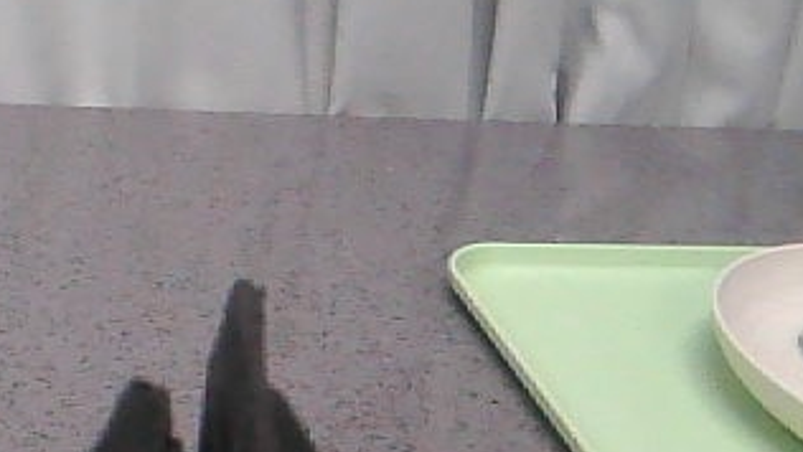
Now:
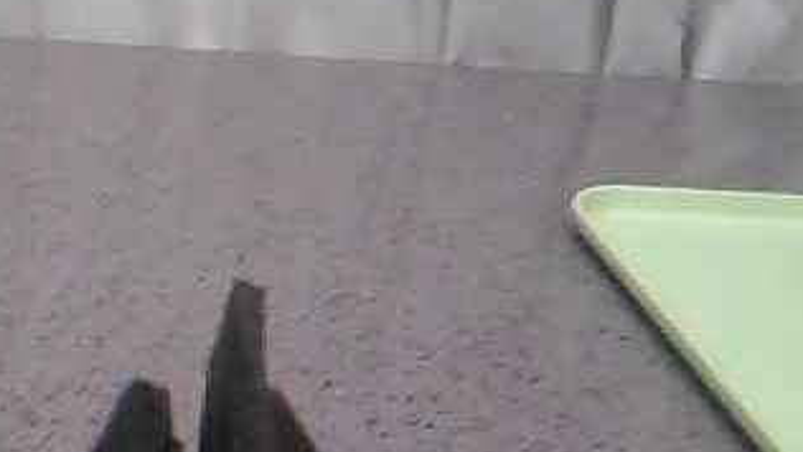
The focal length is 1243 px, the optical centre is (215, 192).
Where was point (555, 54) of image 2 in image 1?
[435, 103]
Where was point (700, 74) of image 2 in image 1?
[573, 119]
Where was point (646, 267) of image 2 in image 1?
[517, 327]
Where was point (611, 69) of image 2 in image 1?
[488, 116]
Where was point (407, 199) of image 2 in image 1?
[290, 262]
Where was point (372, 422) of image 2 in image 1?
out of view
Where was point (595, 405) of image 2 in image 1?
out of view
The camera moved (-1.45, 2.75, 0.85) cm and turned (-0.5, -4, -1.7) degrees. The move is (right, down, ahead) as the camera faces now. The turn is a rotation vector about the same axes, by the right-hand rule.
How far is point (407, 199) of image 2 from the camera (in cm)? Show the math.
In image 1: (290, 262)
Lens distortion: small
With the camera's turn undone = (290, 262) rotated by (0.5, 4, 1.7) degrees = (376, 255)
Disparity in y = 255 - 199 = 56 px
Pixels from centre = 255 - 192 = 63 px
Depth = (focal length * move down - pixels from centre * move ahead) / disparity = (1243 * 2.75 - 63 * 0.85) / 56 = (3418.25 - 53.55) / 56 = 3364.7 / 56 = 60.1 cm
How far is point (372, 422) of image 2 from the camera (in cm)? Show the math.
In image 1: out of view, so can't triangulate
Depth: about 41.4 cm
